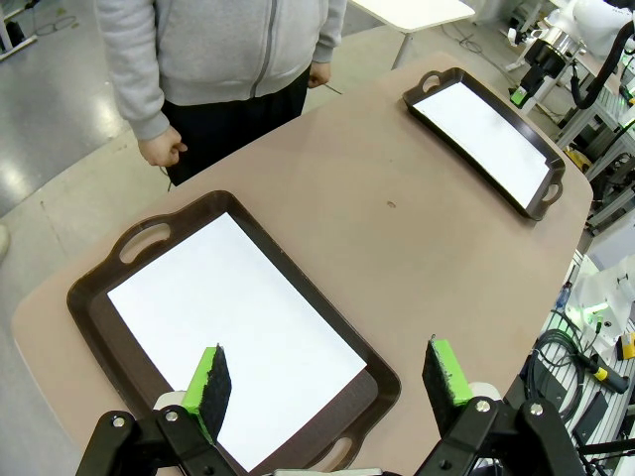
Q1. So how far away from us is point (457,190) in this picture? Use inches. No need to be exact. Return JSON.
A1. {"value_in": 25}

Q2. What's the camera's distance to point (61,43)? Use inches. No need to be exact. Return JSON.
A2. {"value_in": 74}

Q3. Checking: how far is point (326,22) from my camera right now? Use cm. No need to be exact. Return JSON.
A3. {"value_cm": 65}

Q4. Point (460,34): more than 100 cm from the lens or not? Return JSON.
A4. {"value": true}

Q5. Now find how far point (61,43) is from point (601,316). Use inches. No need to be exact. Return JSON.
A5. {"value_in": 132}

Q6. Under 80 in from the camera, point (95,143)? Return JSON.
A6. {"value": true}

